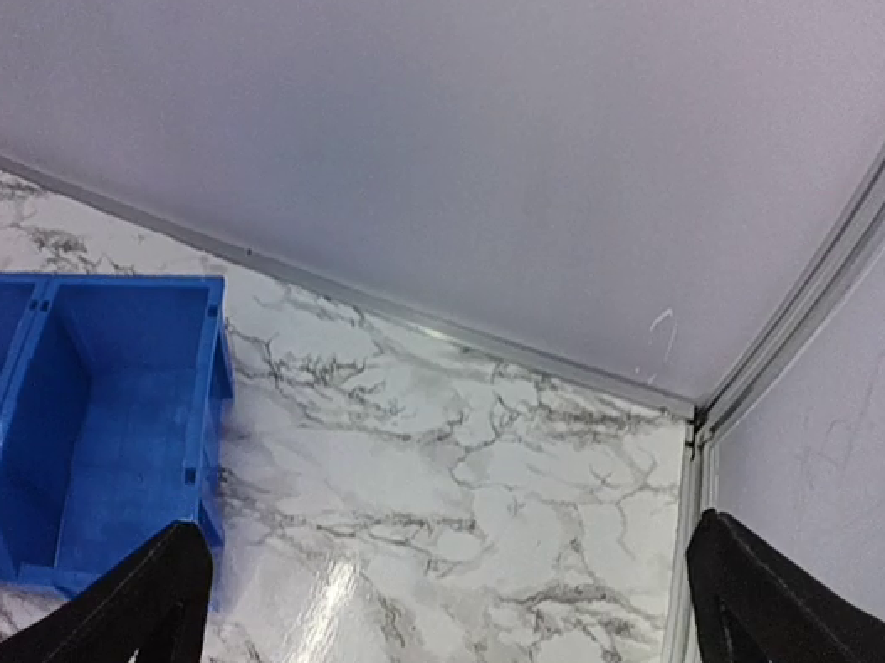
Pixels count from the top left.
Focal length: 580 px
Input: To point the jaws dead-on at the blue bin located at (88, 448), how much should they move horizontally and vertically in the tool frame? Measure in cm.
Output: 30.0 cm left; 22.7 cm down
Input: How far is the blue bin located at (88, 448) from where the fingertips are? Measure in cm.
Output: About 44.6 cm
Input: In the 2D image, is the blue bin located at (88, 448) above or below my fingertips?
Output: Above
